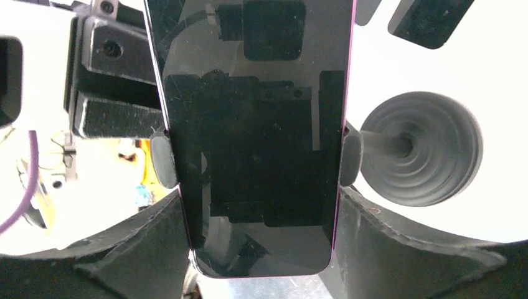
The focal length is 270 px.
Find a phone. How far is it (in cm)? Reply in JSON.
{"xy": [249, 55], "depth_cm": 10.4}
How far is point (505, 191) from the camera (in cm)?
22.6
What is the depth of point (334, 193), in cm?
12.3
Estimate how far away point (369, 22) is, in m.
0.33
